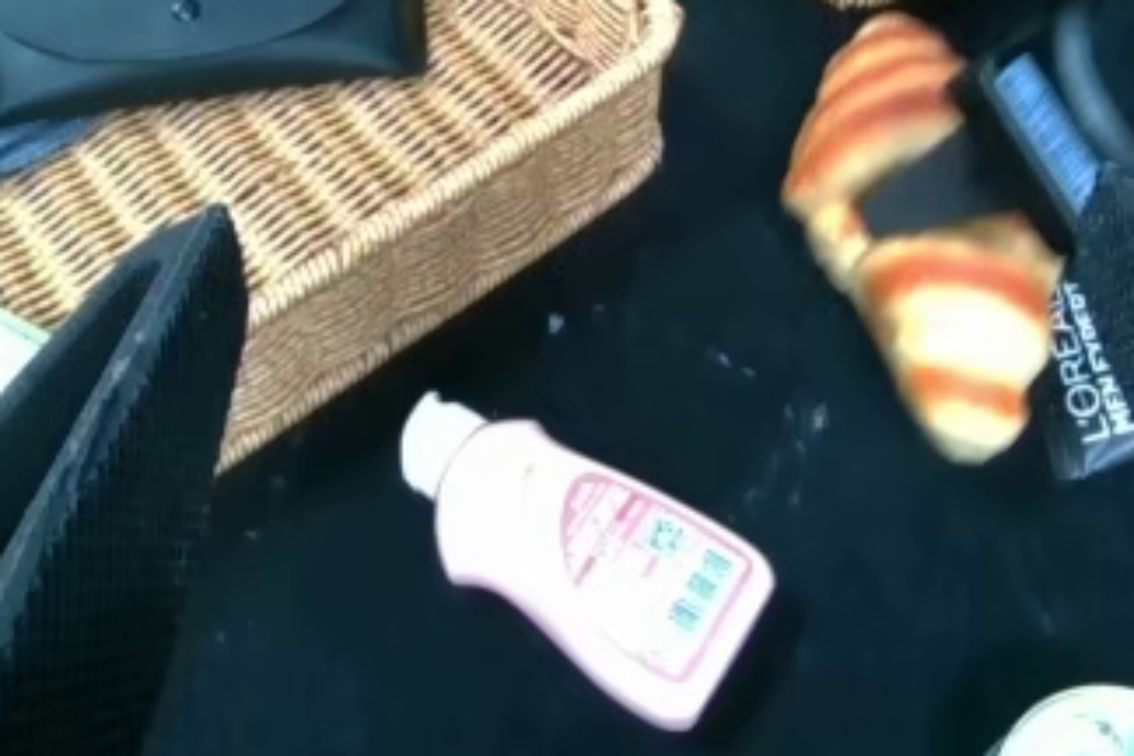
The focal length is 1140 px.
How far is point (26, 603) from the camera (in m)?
0.077
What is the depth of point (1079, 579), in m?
0.332
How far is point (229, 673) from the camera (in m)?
0.319
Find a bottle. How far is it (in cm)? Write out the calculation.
Position in the image: (642, 586)
Opposite edges: (405, 452), (736, 655)
Size in pixels = √((736 - 405)² + (655 - 452)²) = 388 px
Physical size ≈ 10.9 cm
Depth = focal length × physical size / size in pixels = 1140 × 10.9 / 388 = 32.0 cm
